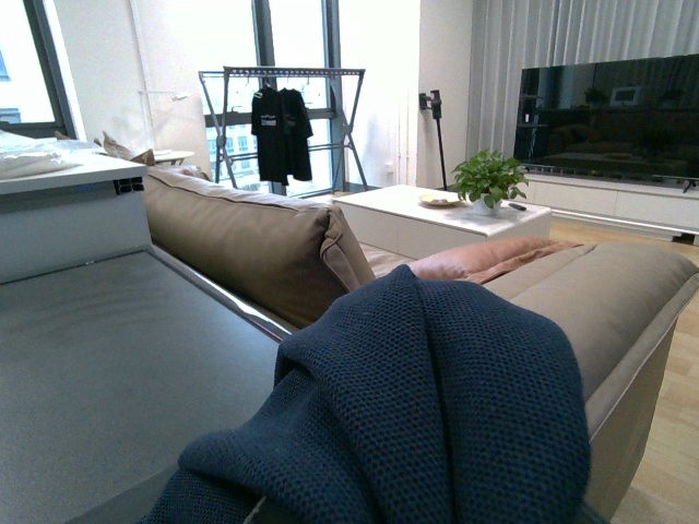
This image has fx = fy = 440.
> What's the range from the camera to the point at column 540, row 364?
7 cm
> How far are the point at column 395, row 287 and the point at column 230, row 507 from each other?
5 cm
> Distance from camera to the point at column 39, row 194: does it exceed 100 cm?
No
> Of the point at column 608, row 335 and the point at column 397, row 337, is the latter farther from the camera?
No
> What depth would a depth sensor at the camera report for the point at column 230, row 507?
7 cm
